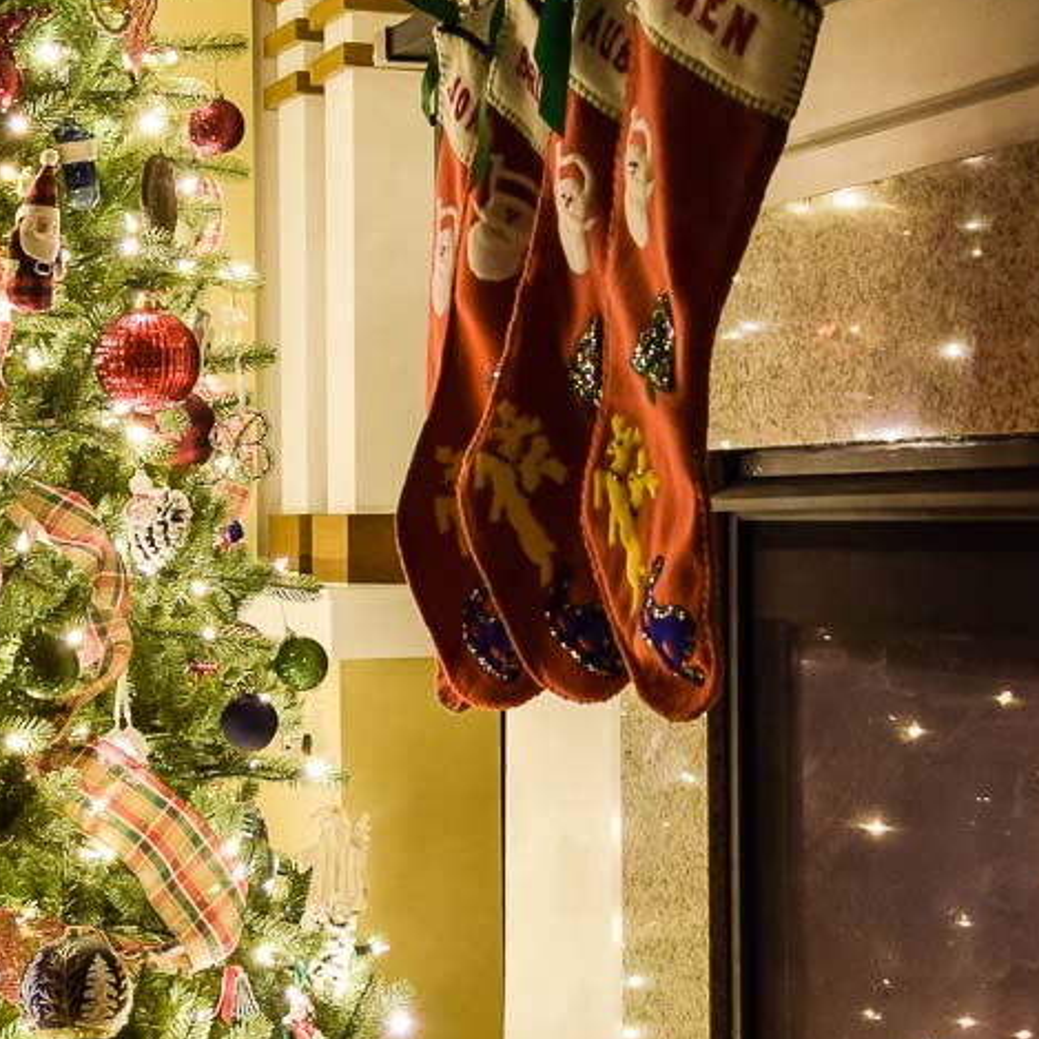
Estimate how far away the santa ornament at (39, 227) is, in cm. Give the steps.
Edge pixels: (45, 160), (39, 313)
Actual size ≈ 16.7 cm
Size in the image = sqrt((45 - 39)^2 + (313 - 160)^2) = 153 px
Focal length ≈ 2220 px
Distance = focal length * actual size / size in the image = 2220 * 16.7 / 153 = 242.3 cm
